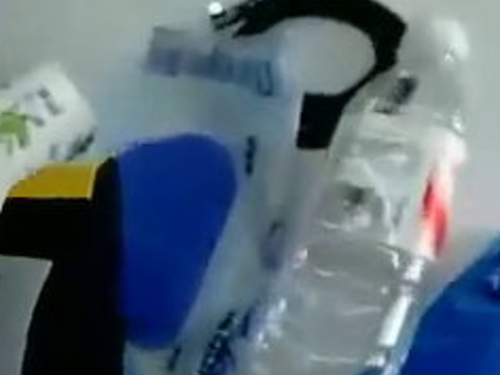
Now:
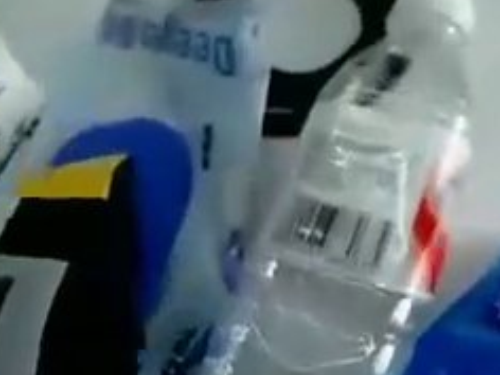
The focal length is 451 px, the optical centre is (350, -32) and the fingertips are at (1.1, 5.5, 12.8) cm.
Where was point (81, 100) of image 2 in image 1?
[130, 119]
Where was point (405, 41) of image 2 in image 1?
[412, 65]
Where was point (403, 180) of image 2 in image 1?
[412, 171]
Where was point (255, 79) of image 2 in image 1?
[291, 99]
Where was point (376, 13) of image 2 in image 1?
[387, 47]
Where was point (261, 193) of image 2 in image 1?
[297, 192]
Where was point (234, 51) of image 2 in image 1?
[272, 75]
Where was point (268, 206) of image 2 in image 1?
[302, 202]
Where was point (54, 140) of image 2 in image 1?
[103, 154]
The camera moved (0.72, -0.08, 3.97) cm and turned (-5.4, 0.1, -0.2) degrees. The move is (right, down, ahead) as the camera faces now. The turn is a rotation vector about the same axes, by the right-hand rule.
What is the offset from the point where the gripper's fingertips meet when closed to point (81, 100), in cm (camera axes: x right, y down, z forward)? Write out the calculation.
Match in image 1: (130, 119)
Lens distortion: too large to triangulate
Depth ≈ 17.6 cm
Right of the camera ≈ -12.5 cm
Down from the camera ≈ 6.2 cm
Offset = (right, down, depth) - fingertips = (-12.5, 6.2, 17.6) - (1.1, 5.5, 12.8) = (-13.6, 0.7, 4.8) cm
If I closed now, would that point be between the fingertips? no
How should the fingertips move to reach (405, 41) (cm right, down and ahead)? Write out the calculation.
Match in image 1: (412, 65)
Lens distortion: too large to triangulate
Depth ≈ 15.3 cm
Right of the camera = (x - centre x) * depth / focal length = (405 - 350) * 15.3 / 451 = 1.9 cm
Down from the camera = (y - centre y) * depth / focal length = (41 - (-32)) * 15.3 / 451 = 2.5 cm
Offset = (right, down, depth) - fingertips = (1.9, 2.5, 15.3) - (1.1, 5.5, 12.8) = (0.8, -3.0, 2.5) cm
If I closed now, would that point be between the fingertips? no
